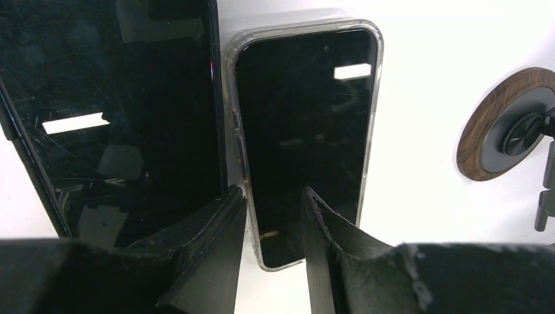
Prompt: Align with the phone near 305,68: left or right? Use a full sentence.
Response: Horizontally, the phone near 305,68 is offset from the gripper to the right.

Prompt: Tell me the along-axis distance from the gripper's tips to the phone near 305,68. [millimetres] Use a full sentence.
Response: Moving straight along its axis, the tool tip reaches the level of the phone near 305,68 after 31 millimetres.

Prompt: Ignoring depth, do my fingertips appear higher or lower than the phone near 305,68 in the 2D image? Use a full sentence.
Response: In the 2D image, the fingertips appear lower than the phone near 305,68.

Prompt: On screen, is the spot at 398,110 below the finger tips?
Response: No.

